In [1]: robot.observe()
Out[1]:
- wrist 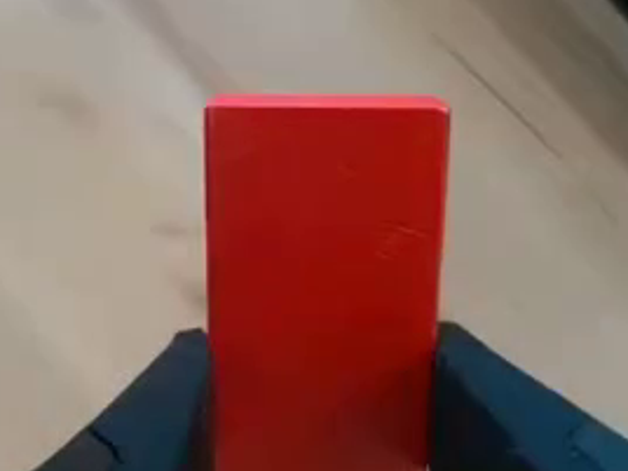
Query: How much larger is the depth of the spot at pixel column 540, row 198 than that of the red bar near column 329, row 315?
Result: Around 111 mm
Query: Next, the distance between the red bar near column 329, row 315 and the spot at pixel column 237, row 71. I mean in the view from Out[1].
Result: Around 126 mm
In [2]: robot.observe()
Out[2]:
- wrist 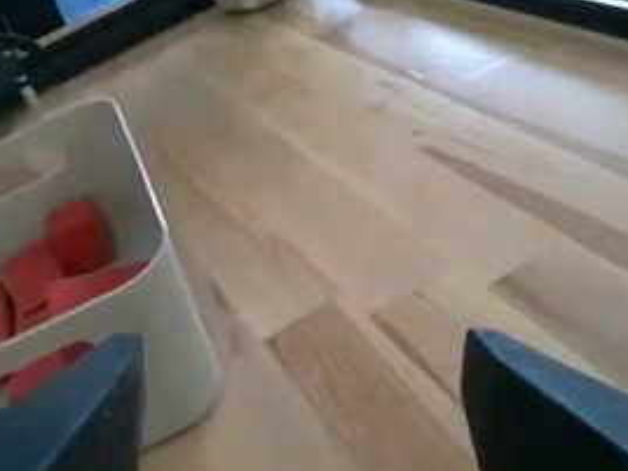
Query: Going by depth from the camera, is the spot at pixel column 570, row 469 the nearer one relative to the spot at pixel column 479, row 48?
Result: Yes
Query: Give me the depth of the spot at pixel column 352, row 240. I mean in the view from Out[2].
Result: Around 382 mm
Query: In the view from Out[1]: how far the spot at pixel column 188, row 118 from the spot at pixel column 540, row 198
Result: Around 96 mm
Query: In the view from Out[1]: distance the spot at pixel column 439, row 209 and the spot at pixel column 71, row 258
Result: Around 151 mm
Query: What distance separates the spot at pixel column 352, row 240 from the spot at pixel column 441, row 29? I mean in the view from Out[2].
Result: Around 227 mm
